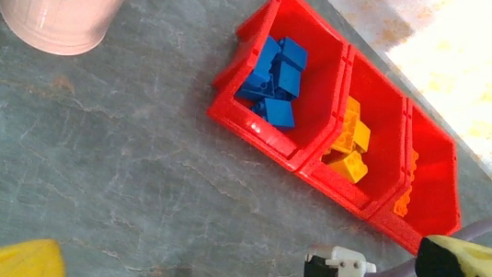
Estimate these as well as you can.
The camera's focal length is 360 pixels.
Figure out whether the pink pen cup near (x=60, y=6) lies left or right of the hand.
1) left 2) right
1) left
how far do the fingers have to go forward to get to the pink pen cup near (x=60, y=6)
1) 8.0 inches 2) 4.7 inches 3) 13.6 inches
1) 8.0 inches
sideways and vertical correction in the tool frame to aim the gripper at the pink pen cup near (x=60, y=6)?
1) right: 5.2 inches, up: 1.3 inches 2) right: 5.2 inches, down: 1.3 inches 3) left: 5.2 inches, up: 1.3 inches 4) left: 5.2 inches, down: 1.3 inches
3) left: 5.2 inches, up: 1.3 inches
